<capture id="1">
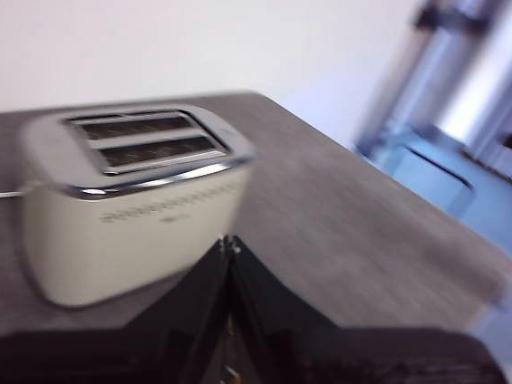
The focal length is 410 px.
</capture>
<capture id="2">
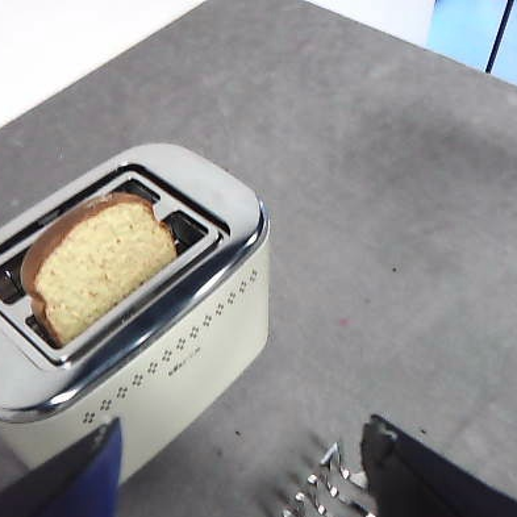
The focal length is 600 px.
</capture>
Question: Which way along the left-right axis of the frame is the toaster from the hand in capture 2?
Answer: left

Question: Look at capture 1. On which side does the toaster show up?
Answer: left

